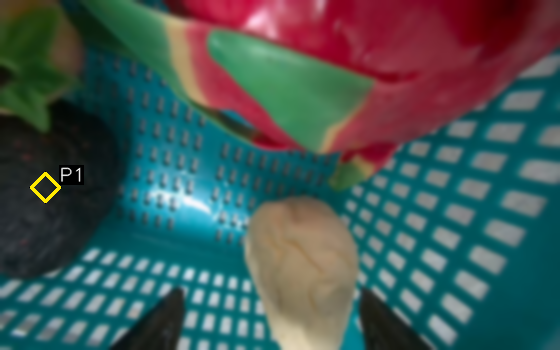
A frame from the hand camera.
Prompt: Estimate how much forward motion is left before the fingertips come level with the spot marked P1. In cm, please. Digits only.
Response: 1.4

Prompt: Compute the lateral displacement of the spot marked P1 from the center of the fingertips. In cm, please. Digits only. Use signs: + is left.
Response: 10.2

